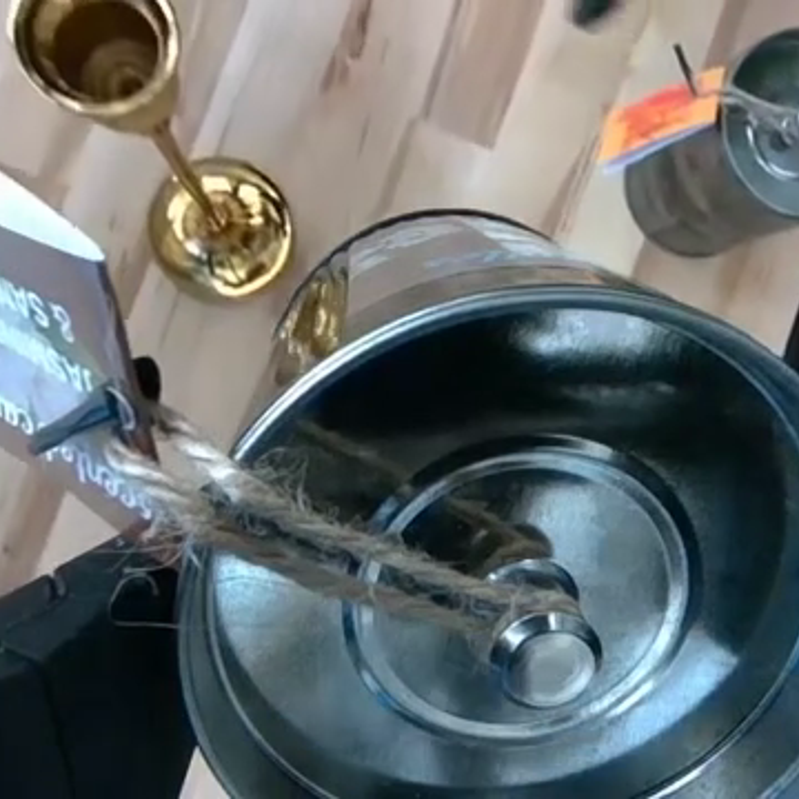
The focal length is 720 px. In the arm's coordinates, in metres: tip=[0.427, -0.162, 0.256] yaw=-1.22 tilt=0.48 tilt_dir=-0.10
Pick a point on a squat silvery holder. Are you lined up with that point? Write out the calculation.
Squat silvery holder: pixel (542, 558)
Where the gripper would land: (501, 531)
Offset right in the image ≈ -0.006 m (as if seen from straight overhead; perspective puts the point's pixel right of the landing spot)
Offset up in the image ≈ 0.000 m
Image right, in the arm's axes = (cos(yaw), sin(yaw)) = (cos(-1.22), sin(-1.22)) = (0.344, -0.939)
Image up, in the arm's axes = (-sin(yaw), cos(yaw)) = (0.939, 0.344)
Move = offset right × image right + offset up × image up = -0.006 × (0.344, -0.939) + 0.000 × (0.939, 0.344) = (-0.002, 0.006) m
New position = tip + move = (0.427, -0.162) + (-0.002, 0.006) = (0.425, -0.156) m
Length of the move = √((-0.002)² + 0.006²) = 0.006 m
Lined up (within 0.02 m)? 0.006 < 0.02, so yes
